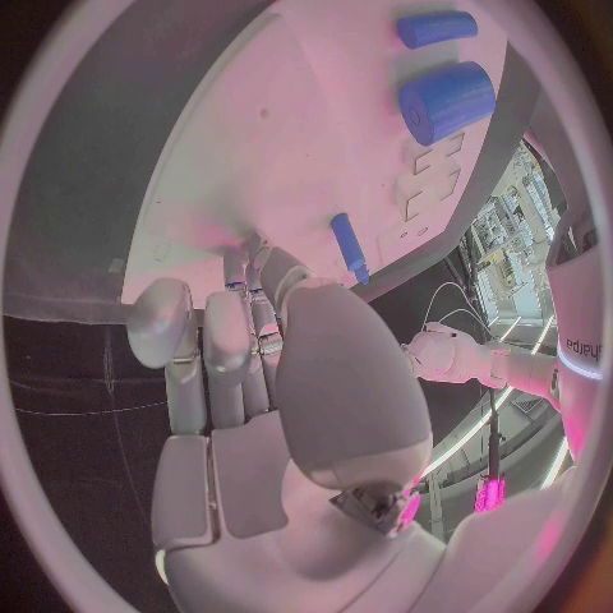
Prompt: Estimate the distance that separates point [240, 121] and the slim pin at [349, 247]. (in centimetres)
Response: It's about 10.4 centimetres.

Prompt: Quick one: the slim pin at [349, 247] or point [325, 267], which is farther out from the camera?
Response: Looks like point [325, 267].

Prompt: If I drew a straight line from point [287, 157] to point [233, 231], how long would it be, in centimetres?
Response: Around 6.5 centimetres.

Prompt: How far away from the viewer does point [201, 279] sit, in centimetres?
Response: 16.7 centimetres.

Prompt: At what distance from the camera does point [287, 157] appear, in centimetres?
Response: It's roughly 9.4 centimetres from the lens.

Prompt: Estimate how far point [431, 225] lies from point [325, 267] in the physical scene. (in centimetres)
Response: About 20.5 centimetres apart.

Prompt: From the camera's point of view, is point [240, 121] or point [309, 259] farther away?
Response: Point [309, 259], by depth.

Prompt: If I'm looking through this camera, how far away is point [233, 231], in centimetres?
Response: Roughly 13.0 centimetres.

